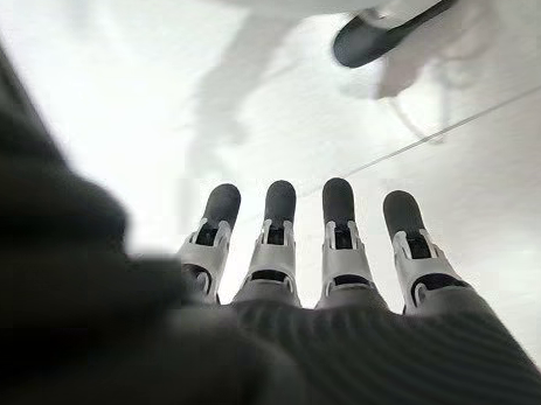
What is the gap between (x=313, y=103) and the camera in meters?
0.591

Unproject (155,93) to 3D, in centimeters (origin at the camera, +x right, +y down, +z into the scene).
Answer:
(-20.6, -19.8, 66.7)

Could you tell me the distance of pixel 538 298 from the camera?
559 mm

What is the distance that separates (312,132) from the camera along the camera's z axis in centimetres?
60.1

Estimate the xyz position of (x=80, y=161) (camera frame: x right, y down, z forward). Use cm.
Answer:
(-37.1, -8.3, 74.5)

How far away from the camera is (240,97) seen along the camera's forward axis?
623 millimetres

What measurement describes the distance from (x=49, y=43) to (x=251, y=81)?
407 mm

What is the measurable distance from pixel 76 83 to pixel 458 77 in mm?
669

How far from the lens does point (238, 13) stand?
597 mm

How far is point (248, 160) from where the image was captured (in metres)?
0.641

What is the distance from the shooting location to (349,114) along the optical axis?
22.83 inches

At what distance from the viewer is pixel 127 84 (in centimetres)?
68.0

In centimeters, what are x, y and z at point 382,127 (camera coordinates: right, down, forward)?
(17.8, -11.9, 57.0)

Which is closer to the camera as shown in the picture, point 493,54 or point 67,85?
point 493,54

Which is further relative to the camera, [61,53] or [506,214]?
[61,53]

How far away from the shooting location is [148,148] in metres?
0.696

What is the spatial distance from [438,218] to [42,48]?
778 mm

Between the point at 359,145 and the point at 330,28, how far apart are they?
0.190 meters

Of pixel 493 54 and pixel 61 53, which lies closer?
pixel 493 54

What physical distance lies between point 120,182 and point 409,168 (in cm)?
53.1

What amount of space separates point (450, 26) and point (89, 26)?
61.5 centimetres
